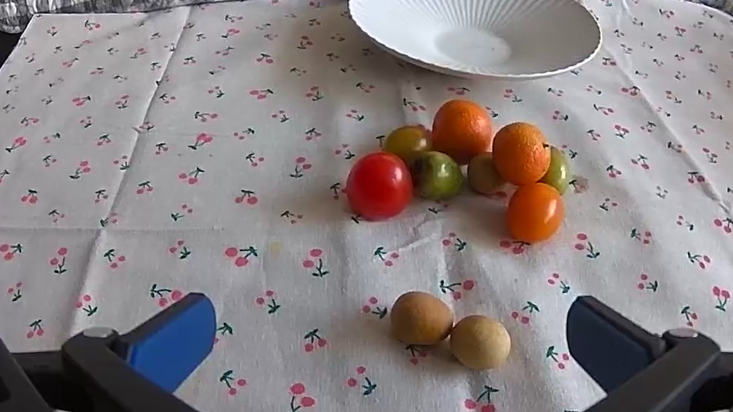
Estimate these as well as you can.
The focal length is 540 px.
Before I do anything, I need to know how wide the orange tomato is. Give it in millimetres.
roughly 33 millimetres
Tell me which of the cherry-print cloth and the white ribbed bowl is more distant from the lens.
the white ribbed bowl
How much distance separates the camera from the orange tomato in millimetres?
roughly 294 millimetres
